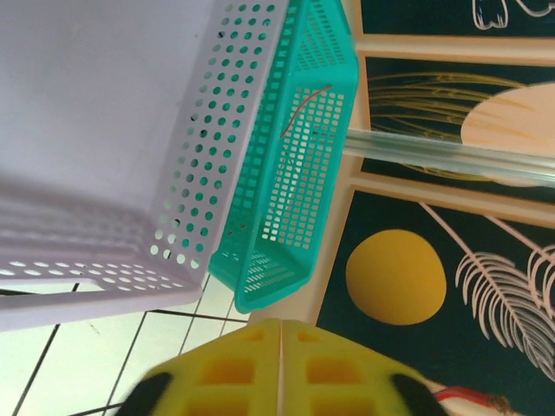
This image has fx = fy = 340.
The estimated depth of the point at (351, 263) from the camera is 67 centimetres.
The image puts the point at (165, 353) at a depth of 41 centimetres.
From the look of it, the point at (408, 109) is 61 centimetres from the camera.
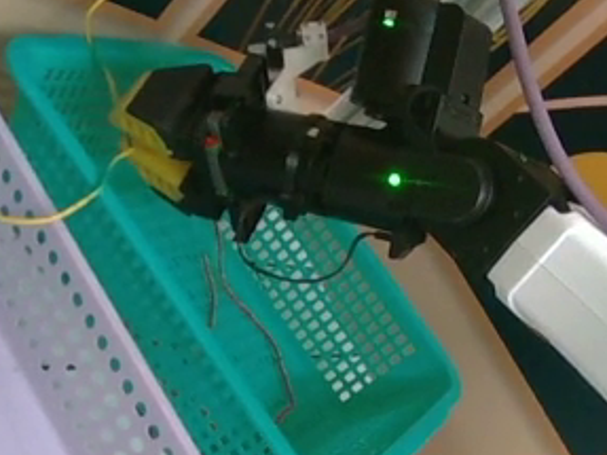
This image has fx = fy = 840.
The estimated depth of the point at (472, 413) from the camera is 78 centimetres.
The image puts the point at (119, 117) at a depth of 52 centimetres.
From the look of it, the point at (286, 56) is 54 centimetres from the camera.
